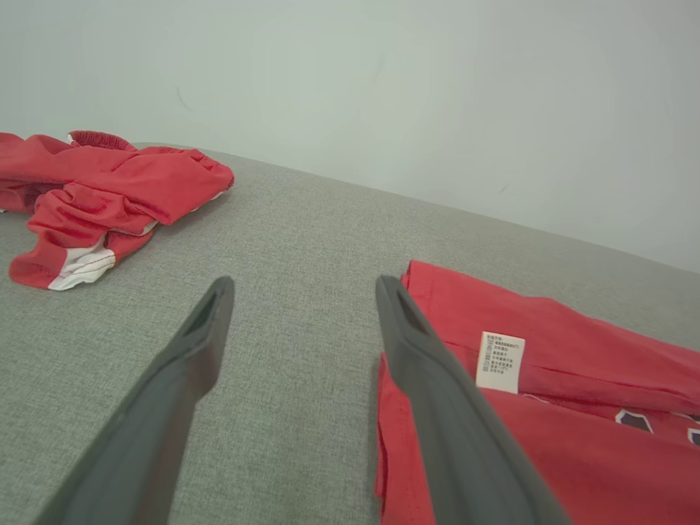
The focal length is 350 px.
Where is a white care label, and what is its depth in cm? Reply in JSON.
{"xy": [502, 347], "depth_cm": 20.3}
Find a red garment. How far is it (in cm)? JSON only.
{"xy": [629, 475], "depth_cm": 17.4}
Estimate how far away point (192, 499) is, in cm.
15.6
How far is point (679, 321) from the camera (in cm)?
31.1
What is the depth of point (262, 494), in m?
0.161
